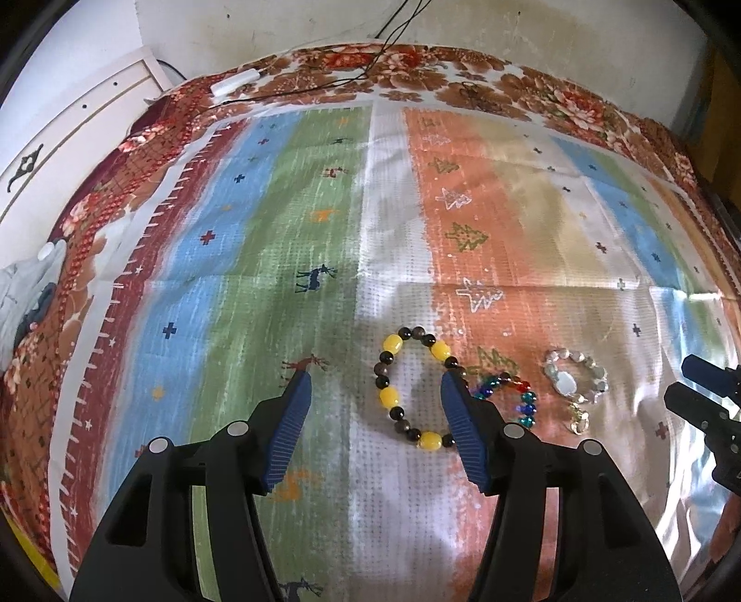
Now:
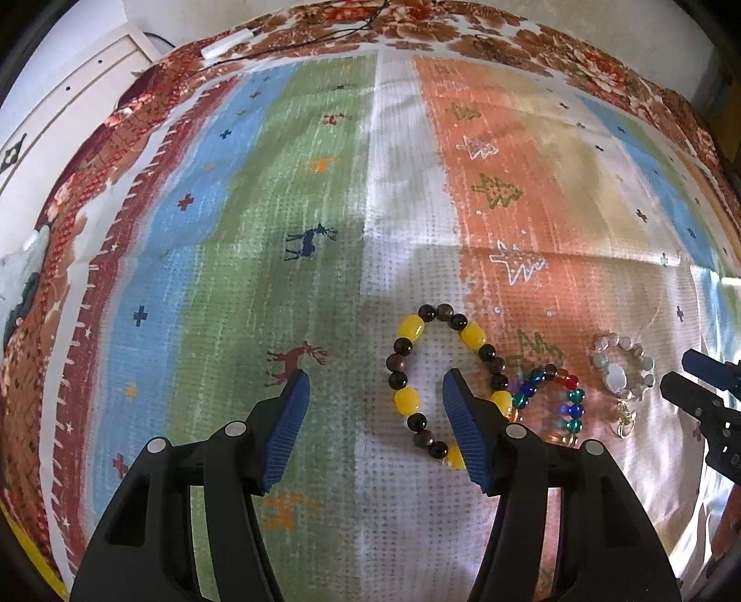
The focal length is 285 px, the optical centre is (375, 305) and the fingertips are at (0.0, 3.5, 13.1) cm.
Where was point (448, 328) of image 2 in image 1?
[421, 344]
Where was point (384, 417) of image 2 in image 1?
[372, 410]
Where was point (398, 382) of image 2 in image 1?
[382, 383]
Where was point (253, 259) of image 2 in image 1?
[269, 289]
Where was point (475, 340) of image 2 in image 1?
[442, 354]
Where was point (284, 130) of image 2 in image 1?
[291, 181]
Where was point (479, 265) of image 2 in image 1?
[447, 297]
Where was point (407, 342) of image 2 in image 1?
[389, 354]
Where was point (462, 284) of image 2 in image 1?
[433, 312]
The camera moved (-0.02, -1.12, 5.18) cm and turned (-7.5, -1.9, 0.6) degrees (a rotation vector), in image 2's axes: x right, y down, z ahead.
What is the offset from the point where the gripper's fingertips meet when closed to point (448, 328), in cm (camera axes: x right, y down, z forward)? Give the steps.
Same point in image 1: (421, 344)
Lens distortion: small
Corrected for the turn = (421, 344) rotated by (7.5, 1.9, -0.6) degrees = (431, 306)
Parallax in y = 306 - 328 = -22 px
Pixels from centre = 306 - 305 = 1 px
Depth = (focal length * move down - pixels from centre * move ahead) / parallax = (285 * (-1.12) - 1 * 5.18) / (-22) = (-319.2 - 5.18) / (-22) = -324.38 / (-22) = 14.7 cm
Right of the camera = (x - centre x) * depth / focal length = (448 - 375) * 14.7 / 285 = 3.8 cm
Down from the camera = (y - centre y) * depth / focal length = (328 - 305) * 14.7 / 285 = 1.2 cm
From the fingertips = (right, down, depth) - fingertips = (3.8, 1.2, 14.7) - (0.0, 3.5, 13.1) = (3.8, -2.3, 1.6) cm
Would closing now pinch that exact spot? no
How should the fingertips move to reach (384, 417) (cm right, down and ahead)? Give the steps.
Same point in image 1: (372, 410)
Lens distortion: small
Corrected for the turn = (372, 410) rotated by (7.5, 1.9, -0.6) degrees = (382, 369)
Parallax in y = 369 - 417 = -48 px
Pixels from centre = 369 - 305 = 64 px
Depth = (focal length * move down - pixels from centre * move ahead) / parallax = (285 * (-1.12) - 64 * 5.18) / (-48) = (-319.2 - 331.52) / (-48) = -650.72 / (-48) = 13.6 cm
Right of the camera ~ 0.5 cm
Down from the camera ~ 5.6 cm
From the fingertips = (right, down, depth) - fingertips = (0.5, 5.6, 13.6) - (0.0, 3.5, 13.1) = (0.5, 2.1, 0.5) cm
Would closing now pinch that exact spot? no
